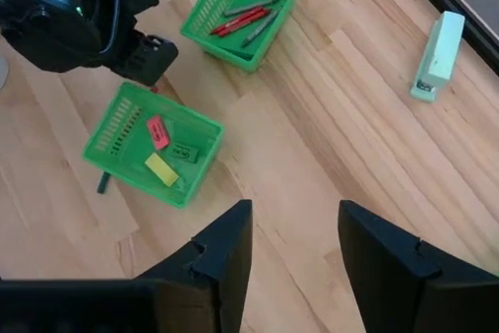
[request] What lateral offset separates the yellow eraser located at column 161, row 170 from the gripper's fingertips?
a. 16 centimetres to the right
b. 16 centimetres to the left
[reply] b
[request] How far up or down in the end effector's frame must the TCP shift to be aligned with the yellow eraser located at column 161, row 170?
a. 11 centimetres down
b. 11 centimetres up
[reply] a
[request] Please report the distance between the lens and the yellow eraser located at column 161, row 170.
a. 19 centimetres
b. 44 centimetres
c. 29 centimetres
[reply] b
